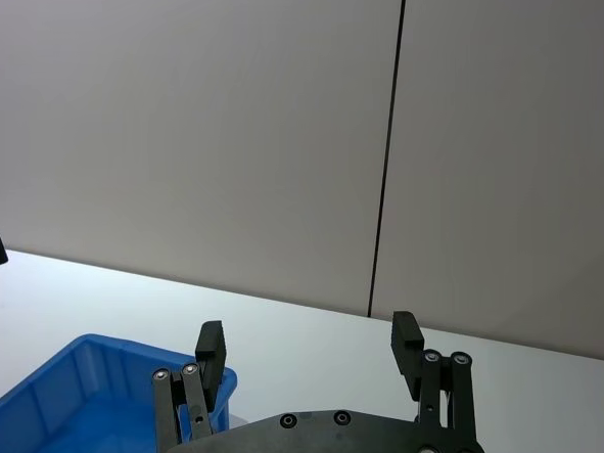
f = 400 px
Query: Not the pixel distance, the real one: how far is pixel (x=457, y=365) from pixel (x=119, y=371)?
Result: 367 mm
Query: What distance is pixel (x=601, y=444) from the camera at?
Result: 385 mm
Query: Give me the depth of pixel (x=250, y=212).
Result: 570 mm
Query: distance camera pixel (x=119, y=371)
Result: 405 mm
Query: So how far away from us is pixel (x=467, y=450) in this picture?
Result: 103 mm
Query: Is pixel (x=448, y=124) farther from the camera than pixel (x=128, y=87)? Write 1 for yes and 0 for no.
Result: 0
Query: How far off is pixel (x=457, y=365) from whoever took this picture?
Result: 147 mm
